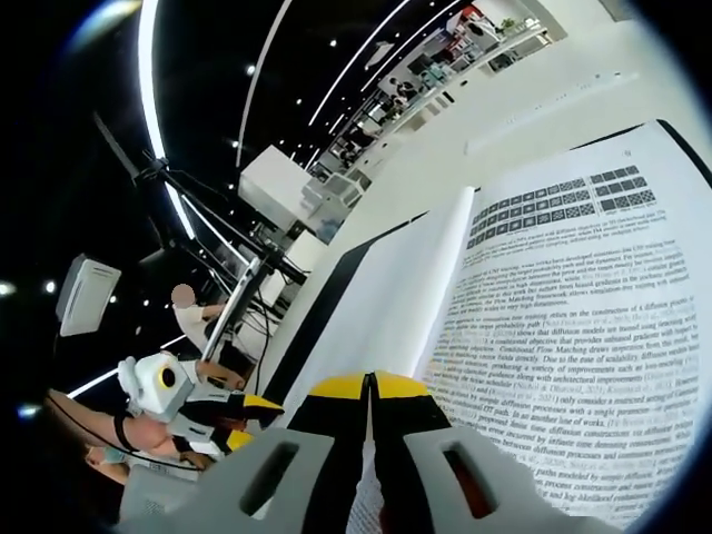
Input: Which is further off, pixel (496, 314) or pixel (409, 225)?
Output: Pixel (409, 225).
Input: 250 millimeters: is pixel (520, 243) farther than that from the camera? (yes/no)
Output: No.
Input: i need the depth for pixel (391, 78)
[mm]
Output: About 3923 millimeters.
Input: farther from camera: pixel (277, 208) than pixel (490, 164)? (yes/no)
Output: Yes.
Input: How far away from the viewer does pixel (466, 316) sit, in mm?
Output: About 111 millimeters.
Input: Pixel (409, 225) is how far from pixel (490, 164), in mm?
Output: About 118 millimeters.
